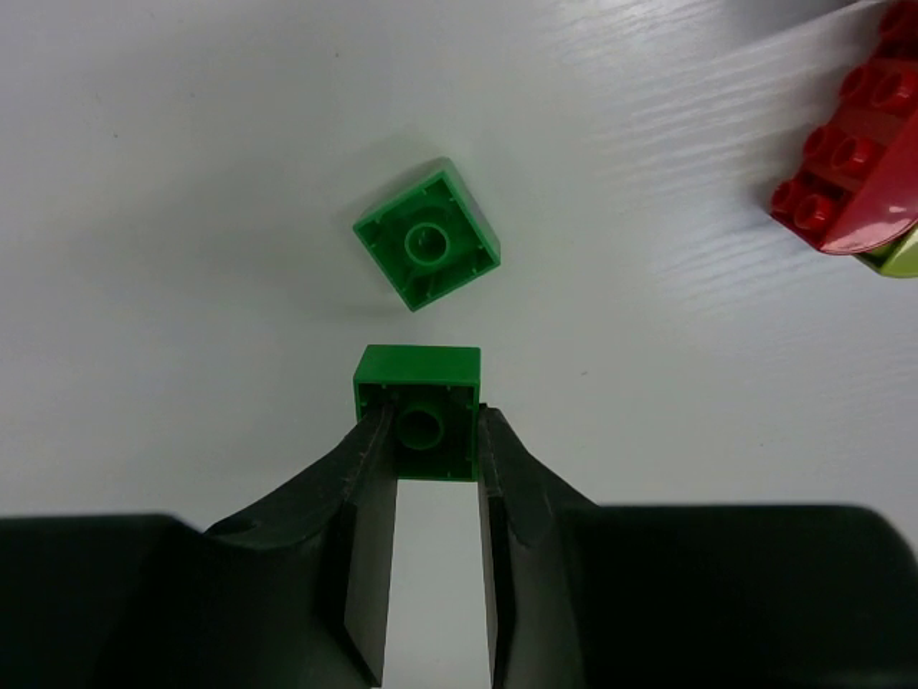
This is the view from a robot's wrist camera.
Looking at the gripper, is the small green lego at (x=894, y=259) off to its left or its right? -> Right.
How far forward, along the gripper's axis, is the green brick at (x=432, y=240) from the tips of the jaws? I need it in millimeters. -> 48 mm.
Is the small green lego at (x=894, y=259) still farther away than 72 mm along the line the tool tip is pointing? Reply YES or NO. -> NO.
Which way is the green brick at (x=432, y=240) from the fingertips, left or right, and how far? I need it in millimeters. -> 2 mm to the left.
